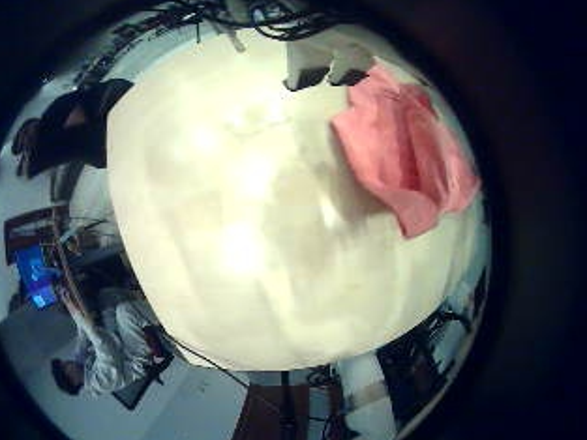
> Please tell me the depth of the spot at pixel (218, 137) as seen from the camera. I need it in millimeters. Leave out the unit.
157
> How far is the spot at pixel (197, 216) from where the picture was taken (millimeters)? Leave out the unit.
160
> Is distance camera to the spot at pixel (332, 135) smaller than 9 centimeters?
Nope.
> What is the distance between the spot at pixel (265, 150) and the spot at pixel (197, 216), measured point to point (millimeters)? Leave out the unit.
123
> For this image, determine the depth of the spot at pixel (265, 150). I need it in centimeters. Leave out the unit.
16.5
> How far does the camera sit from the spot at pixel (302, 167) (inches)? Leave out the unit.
6.7
